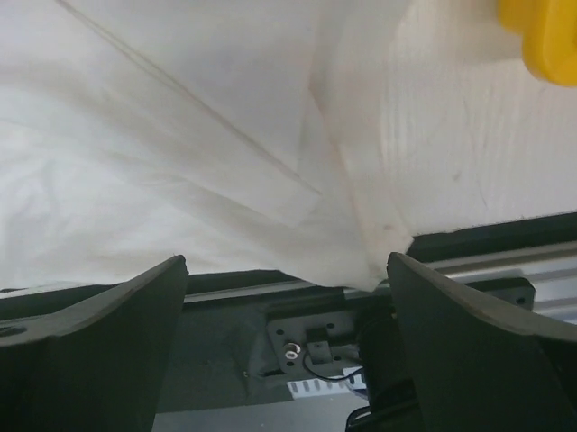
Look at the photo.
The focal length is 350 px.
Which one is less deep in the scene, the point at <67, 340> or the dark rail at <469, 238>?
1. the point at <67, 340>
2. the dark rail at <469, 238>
1. the point at <67, 340>

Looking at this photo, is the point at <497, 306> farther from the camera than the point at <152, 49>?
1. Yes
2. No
2. No

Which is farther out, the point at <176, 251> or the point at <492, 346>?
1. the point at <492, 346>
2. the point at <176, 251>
2. the point at <176, 251>

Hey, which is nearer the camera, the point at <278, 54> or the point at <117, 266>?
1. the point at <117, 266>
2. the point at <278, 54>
2. the point at <278, 54>

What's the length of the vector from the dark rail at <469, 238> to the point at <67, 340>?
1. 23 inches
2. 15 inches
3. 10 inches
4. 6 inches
3. 10 inches

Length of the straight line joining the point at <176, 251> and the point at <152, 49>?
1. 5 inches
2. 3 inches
1. 5 inches

